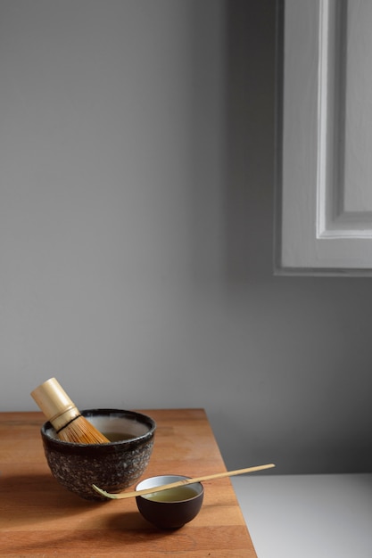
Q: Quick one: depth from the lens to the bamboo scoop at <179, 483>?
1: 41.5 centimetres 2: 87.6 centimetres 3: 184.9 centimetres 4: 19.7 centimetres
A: 2
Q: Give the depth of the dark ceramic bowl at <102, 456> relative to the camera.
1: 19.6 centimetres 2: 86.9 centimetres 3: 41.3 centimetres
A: 2
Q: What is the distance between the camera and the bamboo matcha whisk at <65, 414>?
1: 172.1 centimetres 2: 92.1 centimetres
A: 2
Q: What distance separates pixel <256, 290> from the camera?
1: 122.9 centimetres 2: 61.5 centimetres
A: 1
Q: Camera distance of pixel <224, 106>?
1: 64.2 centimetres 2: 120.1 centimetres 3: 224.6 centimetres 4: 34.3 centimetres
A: 2
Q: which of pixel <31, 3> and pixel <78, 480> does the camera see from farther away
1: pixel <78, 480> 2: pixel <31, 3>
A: 2
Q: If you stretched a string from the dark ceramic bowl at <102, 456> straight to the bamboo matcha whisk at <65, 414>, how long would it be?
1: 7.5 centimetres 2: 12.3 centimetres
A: 1
